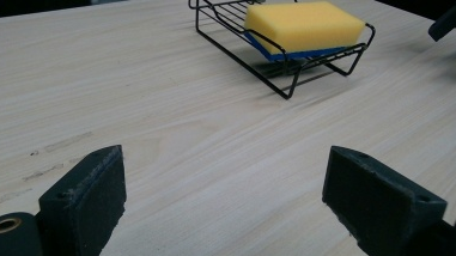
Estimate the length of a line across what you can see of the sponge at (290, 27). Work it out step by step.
Real size ~ 12.4 cm
Edge pixels: (249, 29), (364, 24)
Size in pixels = sqrt((364 - 249)**2 + (29 - 24)**2) = 115 px
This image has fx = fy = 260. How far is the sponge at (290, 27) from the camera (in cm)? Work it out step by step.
Distance = focal length * real size / size in pixels = 260 * 12.4 / 115 = 28.0 cm
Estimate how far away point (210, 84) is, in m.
0.30
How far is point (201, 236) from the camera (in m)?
0.18
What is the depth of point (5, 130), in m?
0.23
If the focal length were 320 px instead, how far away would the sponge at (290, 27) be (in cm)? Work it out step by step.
Distance = focal length * real size / size in pixels = 320 * 12.4 / 115 = 34.5 cm
